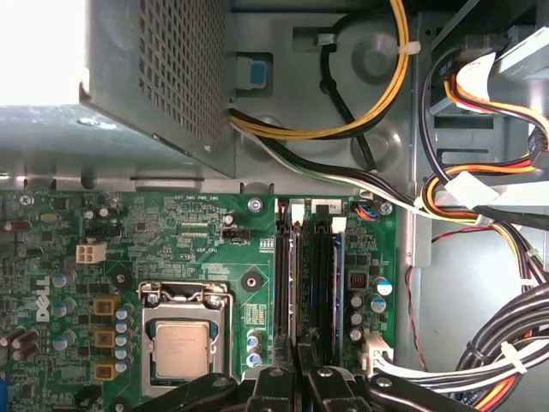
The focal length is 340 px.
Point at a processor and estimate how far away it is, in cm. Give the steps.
Location: (182, 352)
Endpoints: (180, 379), (182, 321)
Apparent size = sqrt((182 - 180)**2 + (379 - 321)**2) = 58 px
Actual size ~ 3.3 cm
Depth = focal length * actual size / apparent size = 340 * 3.3 / 58 = 19.3 cm
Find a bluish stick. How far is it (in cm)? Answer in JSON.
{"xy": [337, 282], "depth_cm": 17.1}
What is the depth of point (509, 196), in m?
0.113
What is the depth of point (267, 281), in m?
0.191
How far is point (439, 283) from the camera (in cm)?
20.2
